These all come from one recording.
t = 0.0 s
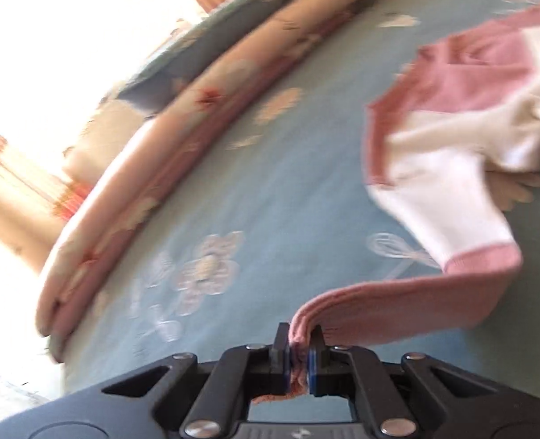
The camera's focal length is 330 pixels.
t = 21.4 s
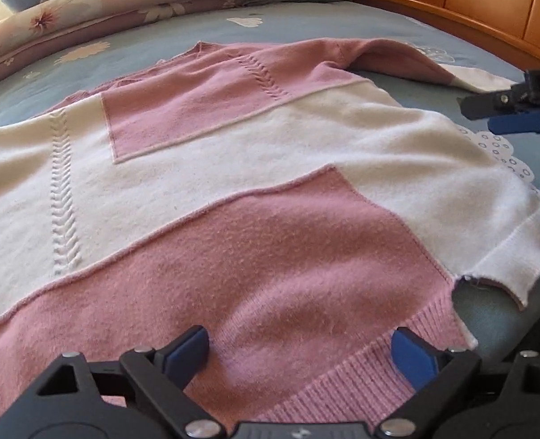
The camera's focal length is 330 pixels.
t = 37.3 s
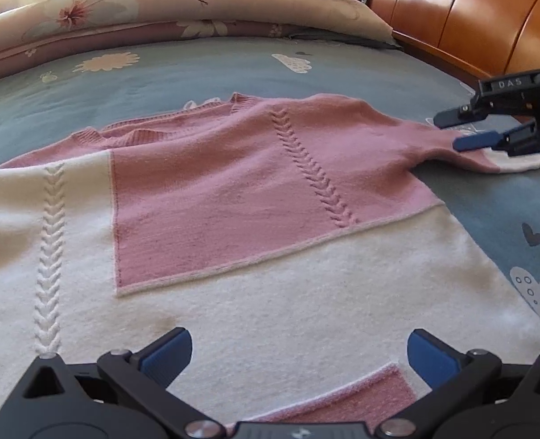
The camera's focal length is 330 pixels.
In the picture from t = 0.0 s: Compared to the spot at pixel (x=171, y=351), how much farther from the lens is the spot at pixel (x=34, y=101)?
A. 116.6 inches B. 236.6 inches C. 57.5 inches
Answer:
C.
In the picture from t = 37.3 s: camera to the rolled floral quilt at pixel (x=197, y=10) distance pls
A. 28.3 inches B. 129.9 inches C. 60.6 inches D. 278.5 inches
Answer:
A.
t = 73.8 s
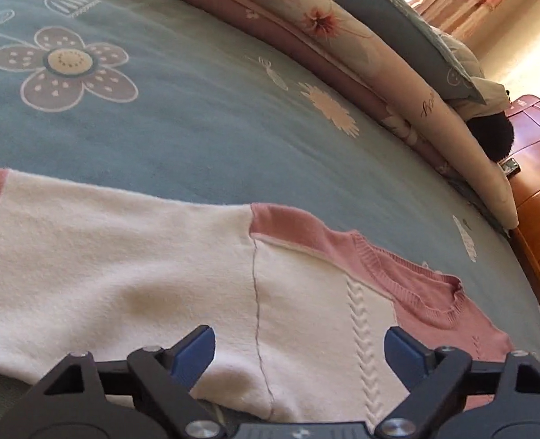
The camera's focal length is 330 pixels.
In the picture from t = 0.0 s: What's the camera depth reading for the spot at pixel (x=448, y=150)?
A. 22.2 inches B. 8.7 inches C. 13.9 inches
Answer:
C.
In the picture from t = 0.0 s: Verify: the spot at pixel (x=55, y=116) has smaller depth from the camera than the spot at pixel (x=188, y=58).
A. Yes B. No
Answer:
B.
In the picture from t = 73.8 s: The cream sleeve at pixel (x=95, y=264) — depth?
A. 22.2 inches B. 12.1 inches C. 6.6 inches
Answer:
C.
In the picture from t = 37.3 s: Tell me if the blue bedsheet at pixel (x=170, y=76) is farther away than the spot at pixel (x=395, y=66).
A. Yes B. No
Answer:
B.
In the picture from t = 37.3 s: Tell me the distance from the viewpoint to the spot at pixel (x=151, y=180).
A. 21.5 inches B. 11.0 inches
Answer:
B.
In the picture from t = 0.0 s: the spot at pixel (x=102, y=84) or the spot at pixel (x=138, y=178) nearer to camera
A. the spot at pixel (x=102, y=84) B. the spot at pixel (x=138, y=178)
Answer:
B.
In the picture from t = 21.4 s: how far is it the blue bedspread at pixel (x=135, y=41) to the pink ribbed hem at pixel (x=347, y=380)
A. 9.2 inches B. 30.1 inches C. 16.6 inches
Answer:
B.
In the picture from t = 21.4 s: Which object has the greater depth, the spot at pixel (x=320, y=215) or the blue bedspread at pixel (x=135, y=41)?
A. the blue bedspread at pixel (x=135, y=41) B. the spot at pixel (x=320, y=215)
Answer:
A.
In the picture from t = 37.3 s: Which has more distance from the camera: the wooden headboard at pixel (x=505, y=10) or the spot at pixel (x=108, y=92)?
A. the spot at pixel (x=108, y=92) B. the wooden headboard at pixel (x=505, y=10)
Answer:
B.
